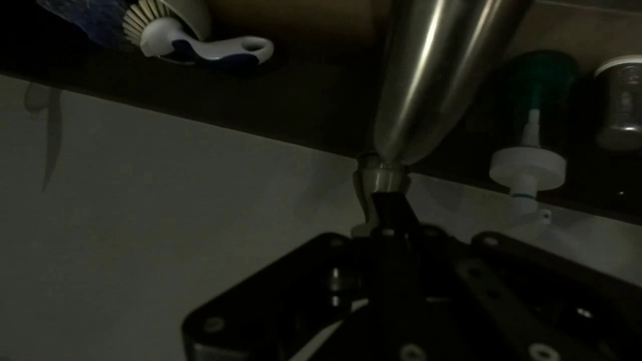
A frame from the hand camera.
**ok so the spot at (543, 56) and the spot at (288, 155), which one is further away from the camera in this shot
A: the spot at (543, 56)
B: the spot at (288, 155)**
B

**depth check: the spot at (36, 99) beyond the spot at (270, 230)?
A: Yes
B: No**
A

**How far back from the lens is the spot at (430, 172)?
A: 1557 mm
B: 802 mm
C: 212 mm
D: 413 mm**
D

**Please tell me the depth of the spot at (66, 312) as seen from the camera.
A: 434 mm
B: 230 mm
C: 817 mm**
A

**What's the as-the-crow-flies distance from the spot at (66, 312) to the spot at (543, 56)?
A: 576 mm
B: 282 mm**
A

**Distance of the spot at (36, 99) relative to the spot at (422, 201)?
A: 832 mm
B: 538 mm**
B

